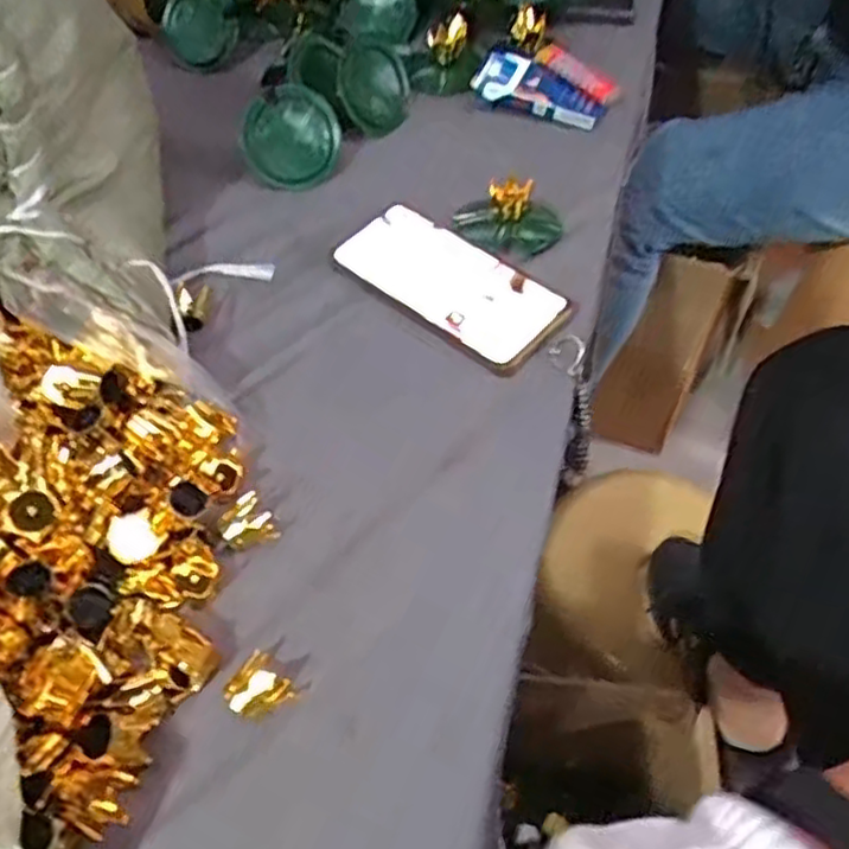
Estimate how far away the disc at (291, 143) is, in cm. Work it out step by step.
Opposite edges: (291, 83), (291, 190)
True size across the line of sight ≈ 8.5 cm
Size in the image = 190 − 83 = 107 px
Focal length ≈ 810 px
Distance = focal length × true size / size in the image = 810 × 8.5 / 107 = 64.3 cm
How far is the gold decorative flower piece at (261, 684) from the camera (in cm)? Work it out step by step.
Opposite edges: (228, 708), (283, 668)
True size across the line of sight ≈ 3.2 cm
Size in the image = √((283 − 228)² + (708 − 668)²) = 68 px
Distance = focal length × true size / size in the image = 810 × 3.2 / 68 = 38.1 cm
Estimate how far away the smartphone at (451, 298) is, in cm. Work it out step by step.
Opposite edges: (365, 225), (542, 342)
True size across the line of sight ≈ 14.6 cm
Size in the image = √((542 − 365)² + (342 − 225)²) = 212 px
Distance = focal length × true size / size in the image = 810 × 14.6 / 212 = 55.8 cm
